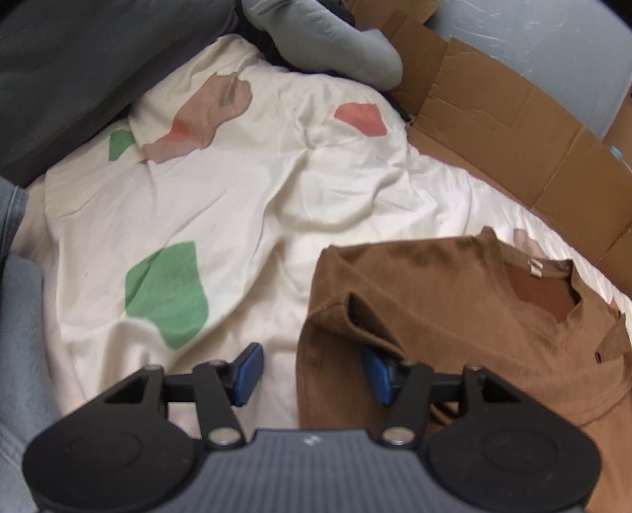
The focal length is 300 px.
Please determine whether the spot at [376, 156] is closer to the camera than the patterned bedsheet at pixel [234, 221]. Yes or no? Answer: No.
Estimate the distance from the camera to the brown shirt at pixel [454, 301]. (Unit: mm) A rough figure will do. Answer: The z-distance from the camera to the brown shirt at pixel [454, 301] is 221 millimeters.
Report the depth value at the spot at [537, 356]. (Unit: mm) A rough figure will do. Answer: The spot at [537, 356] has a depth from the camera of 206 millimeters.
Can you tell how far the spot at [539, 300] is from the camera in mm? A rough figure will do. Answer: Seen from the camera, the spot at [539, 300] lies at a depth of 258 millimeters.
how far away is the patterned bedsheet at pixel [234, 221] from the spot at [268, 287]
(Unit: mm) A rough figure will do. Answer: As the crow flies, the spot at [268, 287] to the patterned bedsheet at pixel [234, 221] is 54 millimeters.
